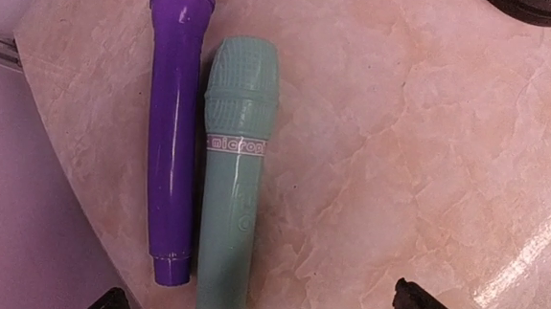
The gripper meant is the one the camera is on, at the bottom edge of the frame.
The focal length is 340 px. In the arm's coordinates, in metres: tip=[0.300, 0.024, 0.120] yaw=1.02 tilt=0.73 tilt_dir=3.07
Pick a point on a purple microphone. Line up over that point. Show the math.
Purple microphone: pixel (182, 2)
Going straight down, the gripper lands at: (332, 250)
Gap right in the image ≈ -0.084 m
Gap up in the image ≈ 0.165 m
Image right, in the arm's axes = (cos(yaw), sin(yaw)) = (cos(1.02), sin(1.02)) = (0.523, 0.852)
Image up, in the arm's axes = (-sin(yaw), cos(yaw)) = (-0.852, 0.523)
Move = gap right × image right + gap up × image up = -0.084 × (0.523, 0.852) + 0.165 × (-0.852, 0.523) = (-0.185, 0.015) m
Target = tip + move = (0.300, 0.024) + (-0.185, 0.015) = (0.115, 0.039) m
Distance to move = √((-0.185)² + 0.015²) = 0.186 m
Lined up before the move (within 0.02 m)? 0.186 ≥ 0.02, so no
